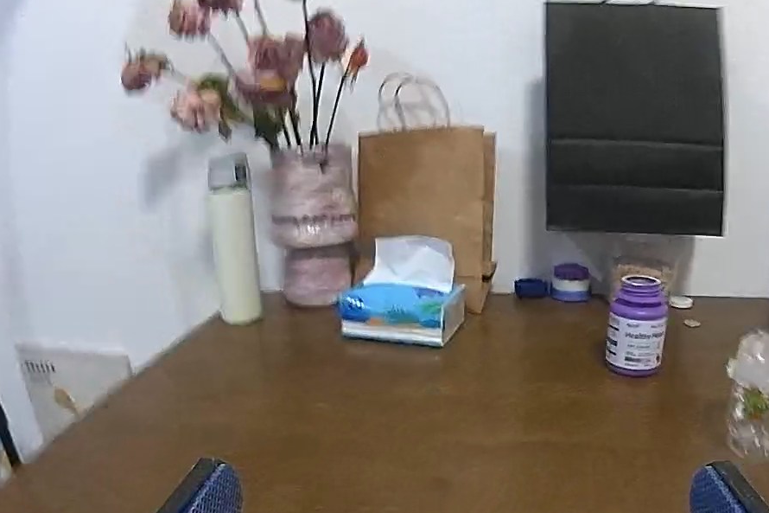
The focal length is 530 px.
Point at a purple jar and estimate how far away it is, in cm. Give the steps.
Location: (638, 317)
Edges: (629, 374), (644, 276)
Apparent size = √((644 − 629)² + (374 − 276)²) = 99 px
Real size ≈ 10.6 cm
Depth = focal length × real size / apparent size = 530 × 10.6 / 99 = 56.7 cm
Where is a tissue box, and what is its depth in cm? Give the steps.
Location: (397, 314)
Edges: (401, 285), (401, 342)
Apparent size = 342 − 285 = 57 px
Real size ≈ 6.9 cm
Depth = focal length × real size / apparent size = 530 × 6.9 / 57 = 64.2 cm
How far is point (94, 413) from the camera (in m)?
0.448
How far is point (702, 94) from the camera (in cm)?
63.0
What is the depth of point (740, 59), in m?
0.727
